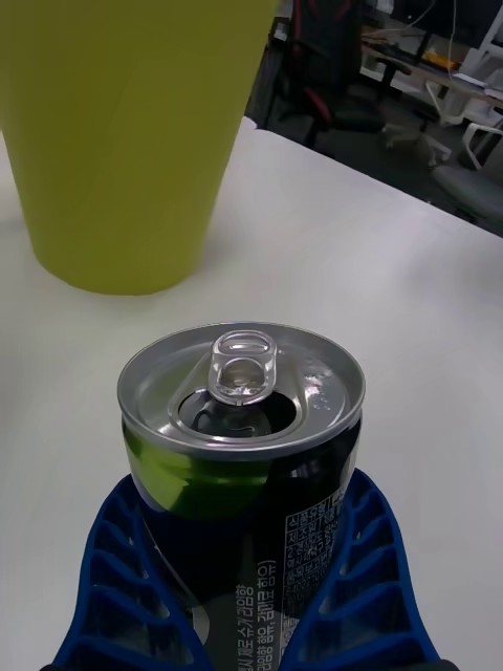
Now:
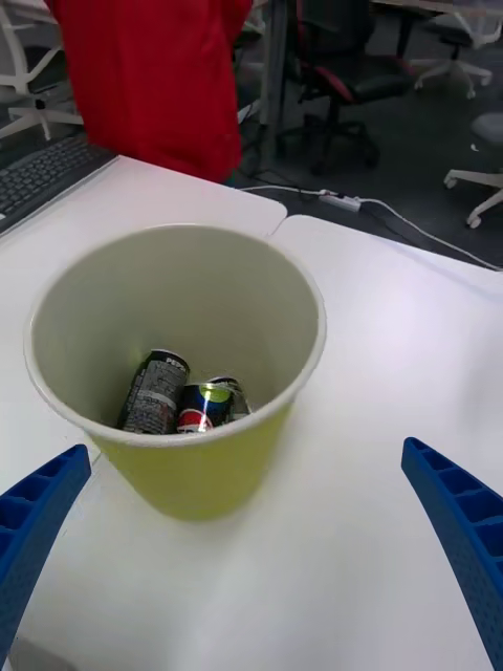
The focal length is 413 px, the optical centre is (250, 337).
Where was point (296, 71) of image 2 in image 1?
[284, 89]
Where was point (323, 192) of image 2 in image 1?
hidden
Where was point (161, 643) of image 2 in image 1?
[21, 375]
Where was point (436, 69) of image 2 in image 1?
[406, 135]
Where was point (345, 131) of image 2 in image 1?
hidden
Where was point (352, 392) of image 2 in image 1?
[294, 244]
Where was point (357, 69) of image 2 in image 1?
[340, 100]
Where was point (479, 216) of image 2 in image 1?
hidden
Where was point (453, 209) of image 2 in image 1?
hidden
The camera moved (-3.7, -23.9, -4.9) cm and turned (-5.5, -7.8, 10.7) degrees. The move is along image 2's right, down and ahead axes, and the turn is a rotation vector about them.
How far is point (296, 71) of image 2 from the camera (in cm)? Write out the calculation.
In image 1: (284, 89)
Lens distortion: small
Corrected for the turn = (284, 89) rotated by (5.5, 7.8, -10.7) degrees = (291, 20)
Disparity in y = 20 − 71 = -51 px
Pixels from centre = 20 − 337 = -317 px
Depth = (focal length × move down − pixels from centre × move ahead) ÷ disparity = (413 × (-23.9) − (-317) × (-4.9)) ÷ (-51) = (-9870.7 − 1553.3) ÷ (-51) = -11424 ÷ (-51) = 224.0 cm
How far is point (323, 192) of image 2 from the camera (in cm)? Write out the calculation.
In image 1: hidden, so can't triangulate
Estimated depth ≈ 228.9 cm
